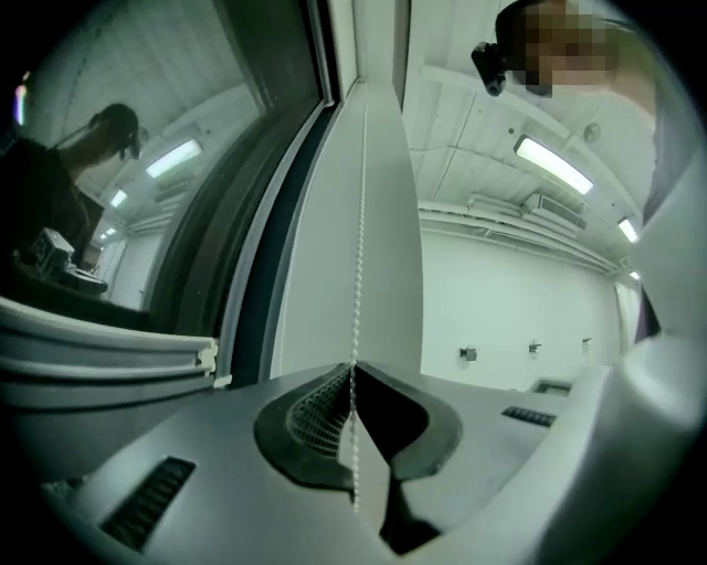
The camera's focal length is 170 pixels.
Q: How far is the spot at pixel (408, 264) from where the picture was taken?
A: Approx. 10.6 in
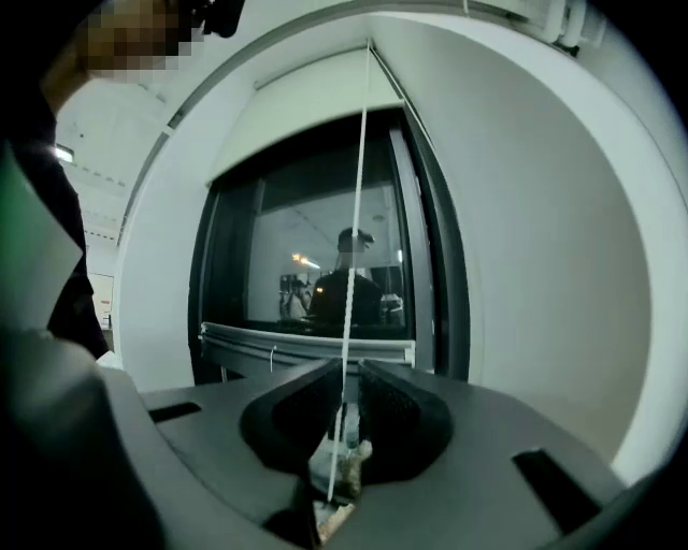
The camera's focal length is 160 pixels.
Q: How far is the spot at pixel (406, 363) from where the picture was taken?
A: Approx. 10.1 in
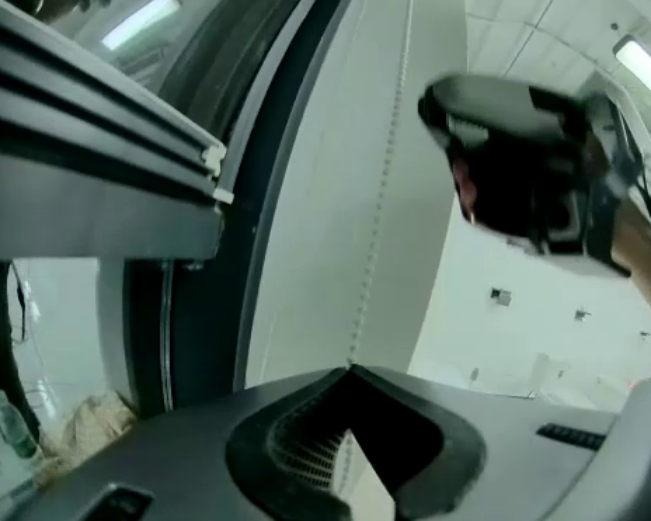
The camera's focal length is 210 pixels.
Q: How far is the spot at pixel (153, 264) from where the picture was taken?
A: Approx. 10.6 in
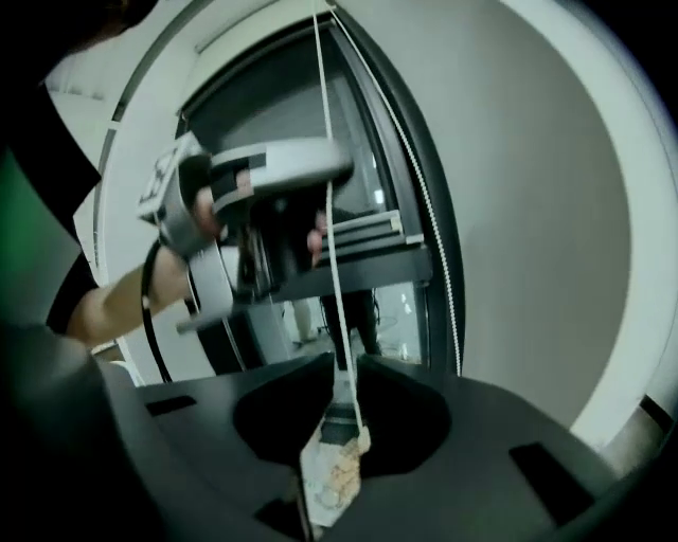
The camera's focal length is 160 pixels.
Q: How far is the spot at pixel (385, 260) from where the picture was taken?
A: Approx. 12.2 in
